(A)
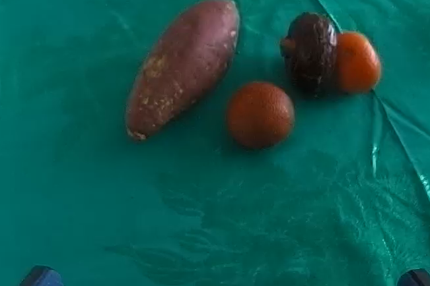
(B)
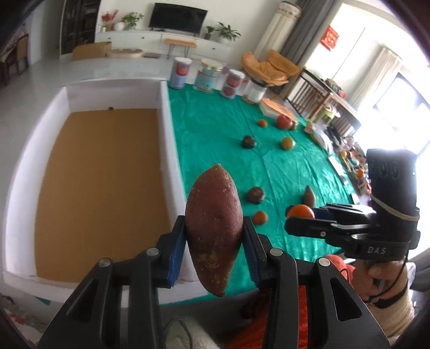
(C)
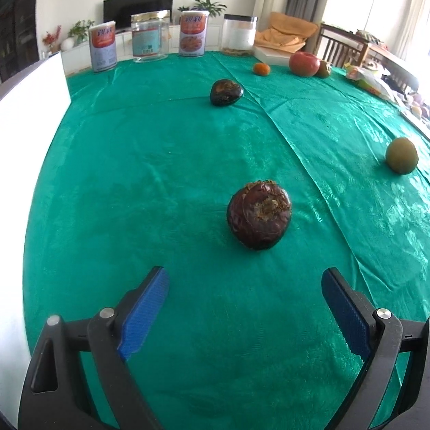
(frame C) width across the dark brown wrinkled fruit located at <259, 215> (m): 0.043
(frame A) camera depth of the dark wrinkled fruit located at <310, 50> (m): 0.193
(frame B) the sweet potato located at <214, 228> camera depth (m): 0.095
